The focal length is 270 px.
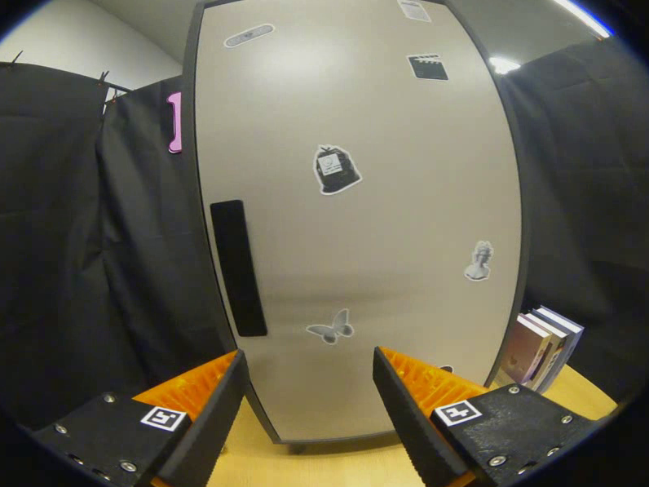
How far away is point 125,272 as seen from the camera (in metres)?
0.755

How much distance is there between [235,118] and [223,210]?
0.102 metres

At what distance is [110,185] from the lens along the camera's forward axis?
735mm

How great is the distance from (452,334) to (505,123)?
288 mm

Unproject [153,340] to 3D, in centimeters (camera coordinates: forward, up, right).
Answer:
(78.5, -42.0, -62.9)

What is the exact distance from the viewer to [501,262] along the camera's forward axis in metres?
0.257

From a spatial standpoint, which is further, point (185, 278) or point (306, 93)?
point (185, 278)

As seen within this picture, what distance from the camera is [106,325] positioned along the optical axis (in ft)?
2.217

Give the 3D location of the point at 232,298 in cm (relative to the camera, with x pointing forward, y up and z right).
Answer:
(24.6, -6.2, -8.9)

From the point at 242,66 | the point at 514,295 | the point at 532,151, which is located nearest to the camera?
the point at 242,66

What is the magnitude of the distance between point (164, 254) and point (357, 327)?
793 millimetres

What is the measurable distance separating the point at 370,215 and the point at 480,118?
0.590 ft

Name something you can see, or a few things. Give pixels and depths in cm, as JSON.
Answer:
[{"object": "cabinet door", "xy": [355, 211], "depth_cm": 23.9}]

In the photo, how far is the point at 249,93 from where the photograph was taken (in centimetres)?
21.1

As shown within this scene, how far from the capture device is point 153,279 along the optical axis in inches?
30.97

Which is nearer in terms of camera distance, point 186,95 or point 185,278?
point 186,95

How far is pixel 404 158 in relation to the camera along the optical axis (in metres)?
0.231

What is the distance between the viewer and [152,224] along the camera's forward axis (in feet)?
2.594
